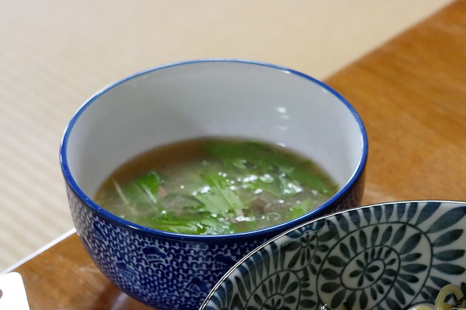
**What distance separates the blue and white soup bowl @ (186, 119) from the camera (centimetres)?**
roughly 60.6 cm

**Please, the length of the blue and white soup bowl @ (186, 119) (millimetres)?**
roughly 133 mm

